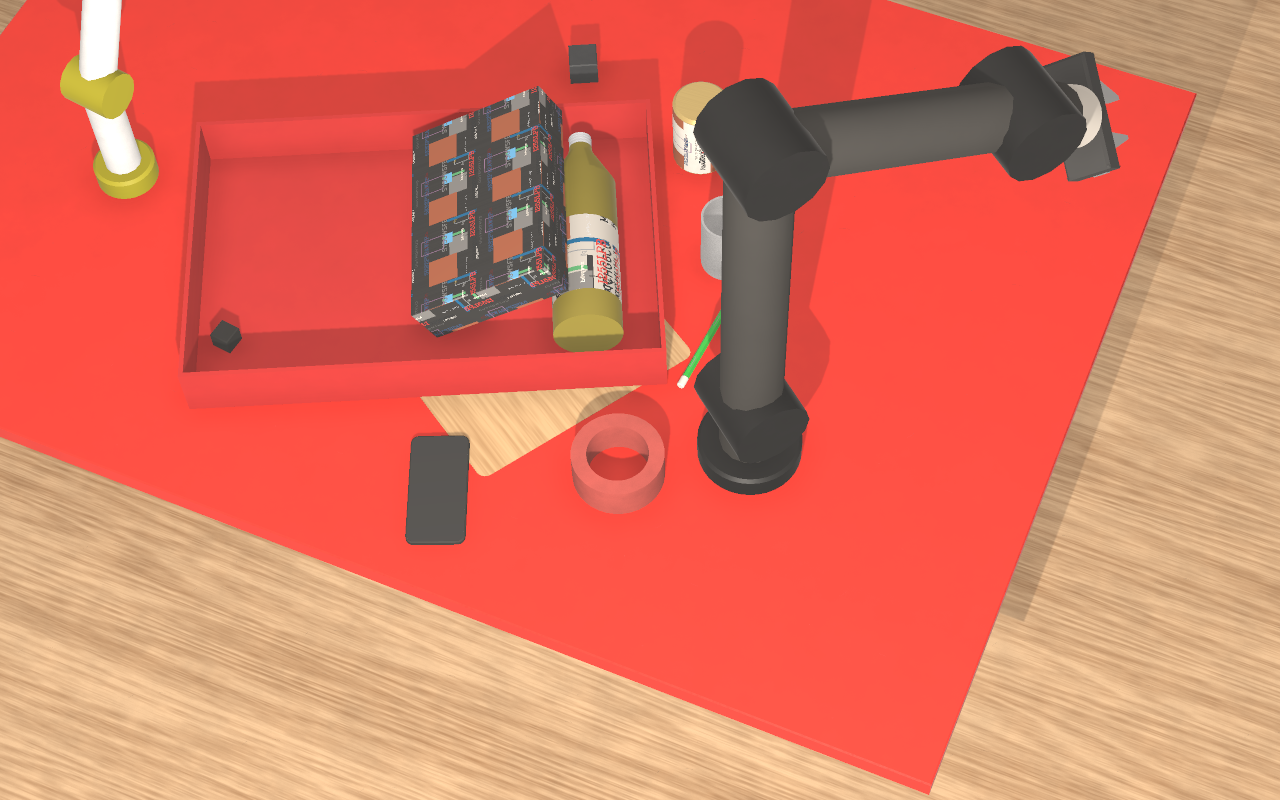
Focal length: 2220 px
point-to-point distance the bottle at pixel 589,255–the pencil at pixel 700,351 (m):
0.19
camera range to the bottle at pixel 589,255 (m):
2.79
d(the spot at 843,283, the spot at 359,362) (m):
0.63
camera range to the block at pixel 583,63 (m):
3.02
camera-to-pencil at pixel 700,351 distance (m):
2.80
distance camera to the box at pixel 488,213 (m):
2.80
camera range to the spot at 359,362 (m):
2.81
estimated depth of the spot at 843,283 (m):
2.86
